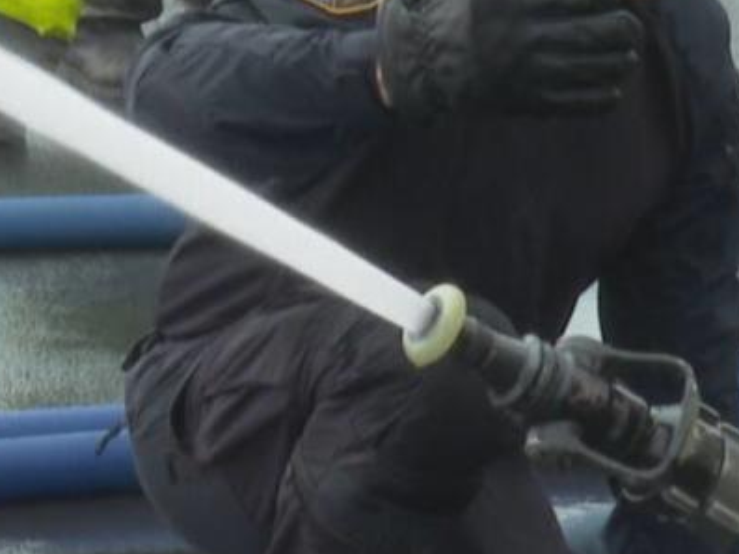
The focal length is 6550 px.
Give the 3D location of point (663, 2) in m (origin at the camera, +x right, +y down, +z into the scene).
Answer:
(0.30, -0.28, 6.71)

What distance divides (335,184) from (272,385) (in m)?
0.23

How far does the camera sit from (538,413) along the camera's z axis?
5.32m

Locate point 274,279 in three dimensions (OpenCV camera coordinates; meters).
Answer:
(-0.10, 0.00, 6.64)

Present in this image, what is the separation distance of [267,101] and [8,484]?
2218 mm

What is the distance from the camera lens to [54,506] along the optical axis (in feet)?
27.8

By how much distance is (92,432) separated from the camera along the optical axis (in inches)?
336

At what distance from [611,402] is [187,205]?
1.48ft

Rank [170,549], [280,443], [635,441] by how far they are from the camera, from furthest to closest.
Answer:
1. [170,549]
2. [280,443]
3. [635,441]

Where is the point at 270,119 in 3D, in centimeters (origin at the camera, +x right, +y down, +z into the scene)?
(-9, -15, 618)

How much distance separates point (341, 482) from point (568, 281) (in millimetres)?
817

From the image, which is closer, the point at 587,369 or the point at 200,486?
the point at 587,369

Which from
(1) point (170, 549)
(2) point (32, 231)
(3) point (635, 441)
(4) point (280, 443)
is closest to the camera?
(3) point (635, 441)

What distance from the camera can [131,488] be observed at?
27.7ft

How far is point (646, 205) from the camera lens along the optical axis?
6779mm

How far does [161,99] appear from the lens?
6338mm

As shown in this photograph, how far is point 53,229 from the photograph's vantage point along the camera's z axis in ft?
34.5

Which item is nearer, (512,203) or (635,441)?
(635,441)

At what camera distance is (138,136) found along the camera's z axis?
507 cm

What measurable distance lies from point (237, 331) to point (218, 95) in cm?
43

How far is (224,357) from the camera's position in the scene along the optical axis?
258 inches

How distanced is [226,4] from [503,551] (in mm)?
607
